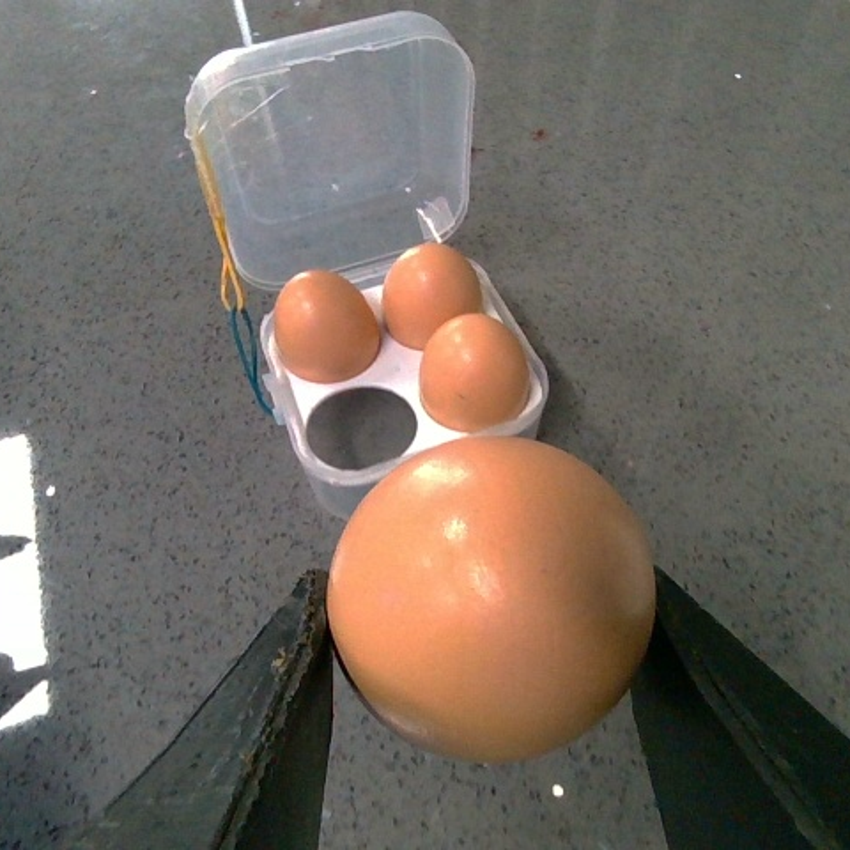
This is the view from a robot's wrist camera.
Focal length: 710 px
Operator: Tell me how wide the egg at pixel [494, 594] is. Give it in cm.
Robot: 4.1 cm
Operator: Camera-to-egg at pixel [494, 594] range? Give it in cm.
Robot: 8.0 cm
